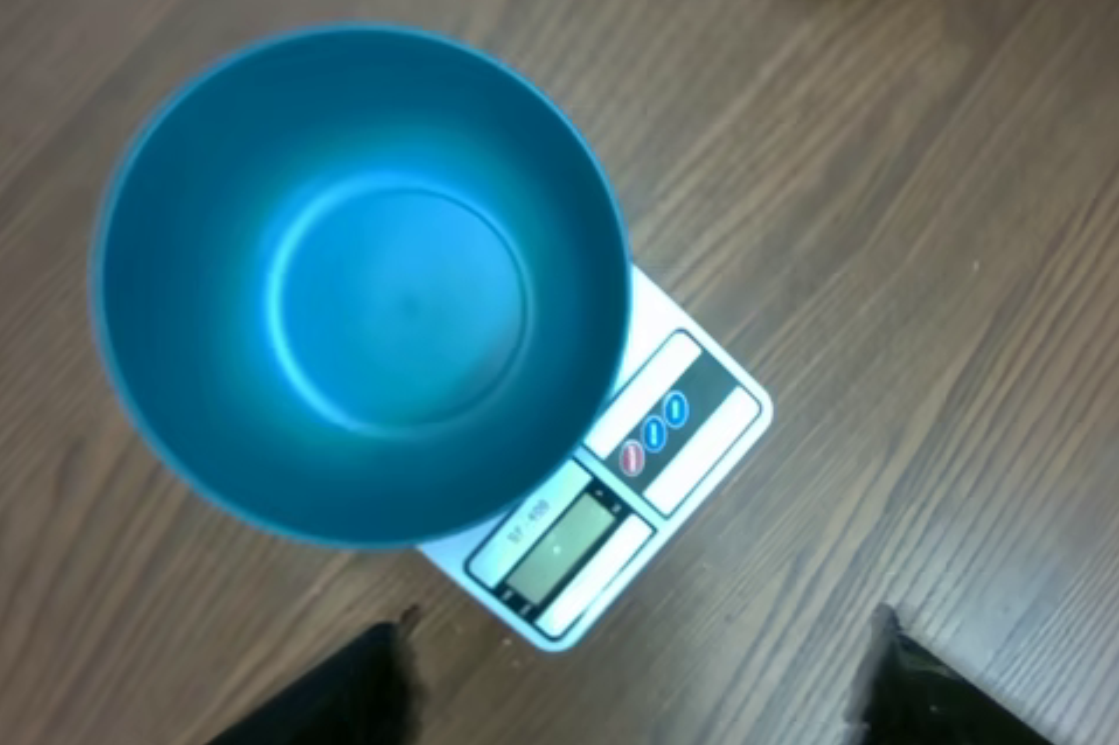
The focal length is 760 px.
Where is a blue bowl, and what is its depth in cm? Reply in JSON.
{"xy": [363, 258], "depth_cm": 30.5}
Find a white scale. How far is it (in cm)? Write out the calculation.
Pixel: (550, 559)
Opposite edges: (488, 608), (708, 339)
Span in the image = sqrt((708 - 488)^2 + (608 - 339)^2) = 348 px
Physical span: about 15.2 cm
Depth = focal length * physical span / span in the image = 760 * 15.2 / 348 = 33.2 cm
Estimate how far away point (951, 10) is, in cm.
36.9
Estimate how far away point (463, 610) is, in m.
0.34
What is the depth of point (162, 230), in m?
0.25
